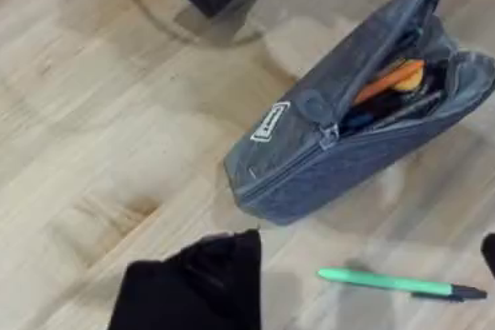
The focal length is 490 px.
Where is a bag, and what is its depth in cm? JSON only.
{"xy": [321, 143], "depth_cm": 32.2}
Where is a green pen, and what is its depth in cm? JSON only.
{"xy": [428, 289], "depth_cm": 40.3}
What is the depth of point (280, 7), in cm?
44.5
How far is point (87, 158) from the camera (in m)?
0.39
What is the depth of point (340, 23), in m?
0.45
